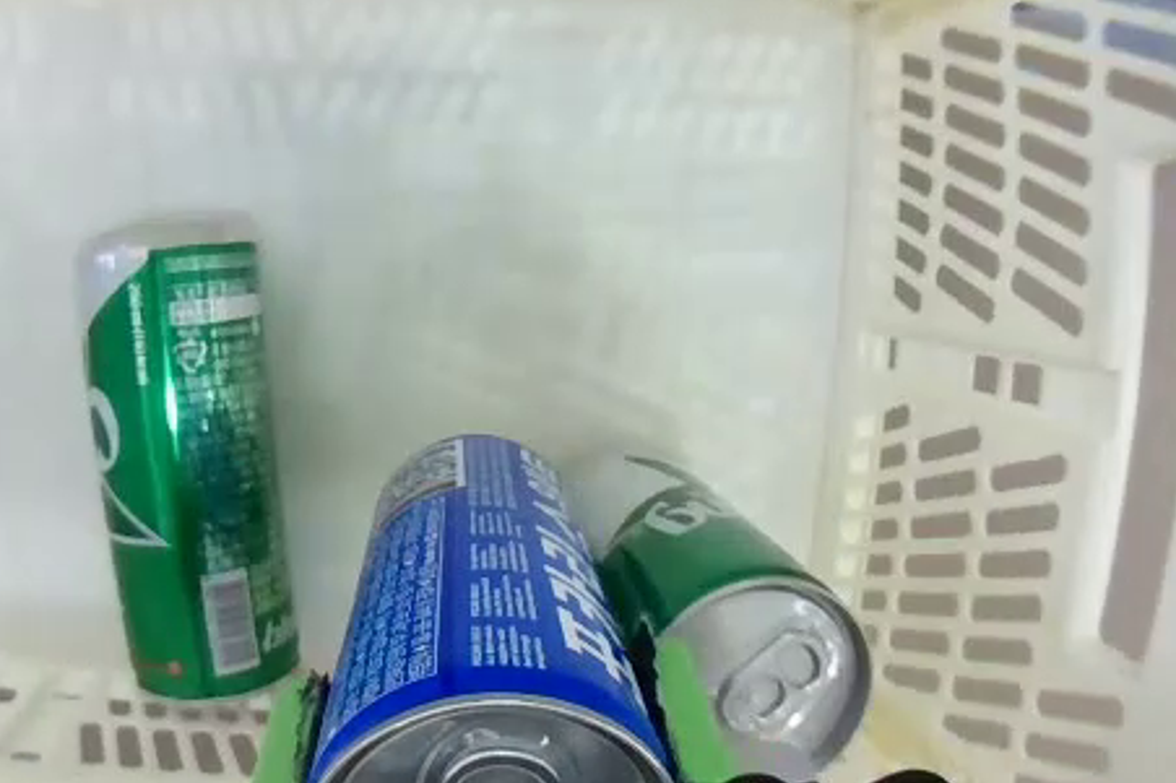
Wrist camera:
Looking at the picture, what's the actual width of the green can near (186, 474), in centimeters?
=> approx. 4.8 cm
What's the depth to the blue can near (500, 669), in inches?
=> approx. 4.1 in
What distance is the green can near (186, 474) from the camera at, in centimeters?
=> approx. 24.1 cm
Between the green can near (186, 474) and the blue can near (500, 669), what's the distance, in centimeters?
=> approx. 15.7 cm
